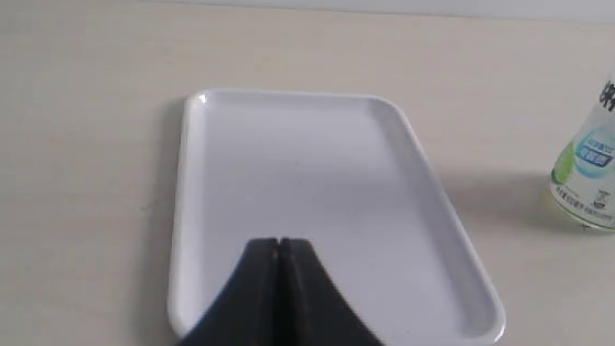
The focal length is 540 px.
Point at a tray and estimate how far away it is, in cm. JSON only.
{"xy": [330, 170], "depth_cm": 42.2}
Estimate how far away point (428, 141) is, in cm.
47.7
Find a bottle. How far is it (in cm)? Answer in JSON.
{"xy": [592, 173], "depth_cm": 37.5}
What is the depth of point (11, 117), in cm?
43.6
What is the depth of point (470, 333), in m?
0.316
